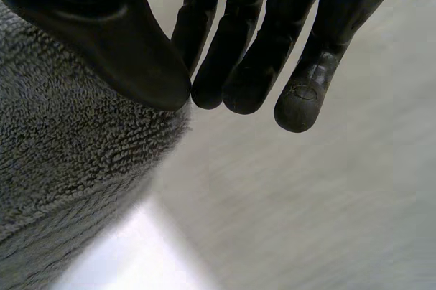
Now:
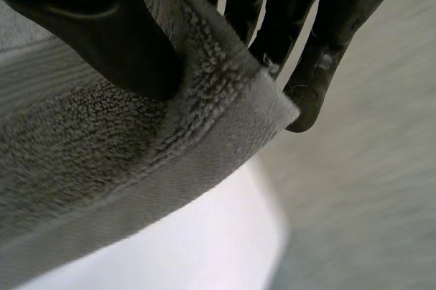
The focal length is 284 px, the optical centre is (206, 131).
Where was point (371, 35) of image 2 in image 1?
[268, 139]
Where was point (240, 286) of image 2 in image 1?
out of view
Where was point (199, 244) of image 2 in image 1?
out of view
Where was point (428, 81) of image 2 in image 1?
[317, 169]
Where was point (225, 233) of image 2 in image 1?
out of view
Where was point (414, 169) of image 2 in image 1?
[330, 242]
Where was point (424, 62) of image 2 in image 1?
[310, 155]
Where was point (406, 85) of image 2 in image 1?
[303, 174]
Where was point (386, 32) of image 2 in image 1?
[278, 136]
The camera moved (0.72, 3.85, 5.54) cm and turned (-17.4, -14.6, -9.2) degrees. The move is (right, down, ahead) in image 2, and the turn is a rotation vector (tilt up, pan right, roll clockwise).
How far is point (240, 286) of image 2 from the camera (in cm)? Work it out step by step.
Same point in image 1: out of view, so can't triangulate
Estimated depth ≈ 45.4 cm
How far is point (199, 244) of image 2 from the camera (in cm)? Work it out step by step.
Same point in image 1: out of view, so can't triangulate
Estimated depth ≈ 41.2 cm
